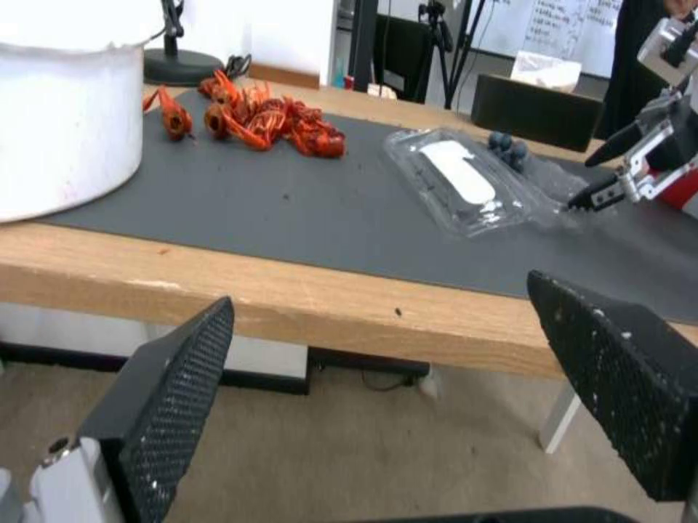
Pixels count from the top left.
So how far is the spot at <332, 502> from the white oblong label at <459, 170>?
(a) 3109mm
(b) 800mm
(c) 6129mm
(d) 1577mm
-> (b) 800mm
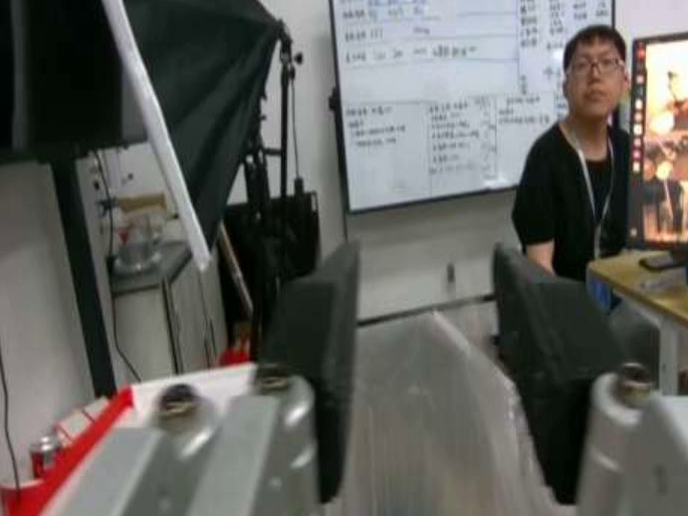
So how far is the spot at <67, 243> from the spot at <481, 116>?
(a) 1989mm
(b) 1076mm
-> (a) 1989mm
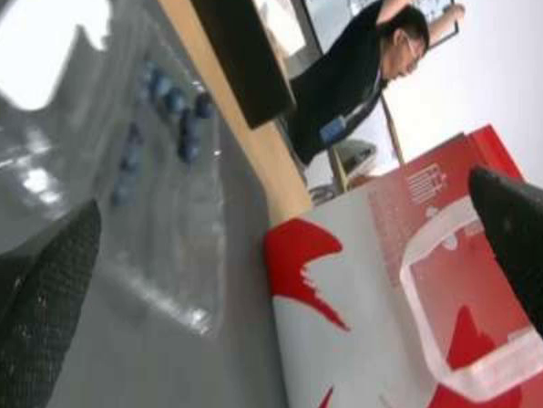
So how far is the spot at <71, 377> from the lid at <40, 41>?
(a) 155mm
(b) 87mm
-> (a) 155mm
